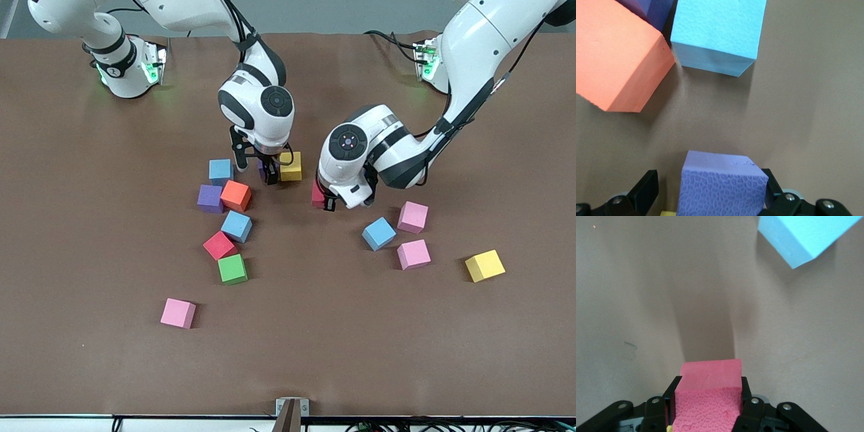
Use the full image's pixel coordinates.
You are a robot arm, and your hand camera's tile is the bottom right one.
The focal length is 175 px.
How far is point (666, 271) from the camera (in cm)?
21.5
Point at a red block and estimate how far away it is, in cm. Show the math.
Location: (710, 396)
Endpoints: (675, 395), (741, 395)
Apparent span = 741 - 675 = 66 px
Real span ≈ 4.9 cm
Depth = focal length × real span / apparent span = 175 × 4.9 / 66 = 13.0 cm
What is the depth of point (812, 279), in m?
0.193
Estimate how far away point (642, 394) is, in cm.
25.5
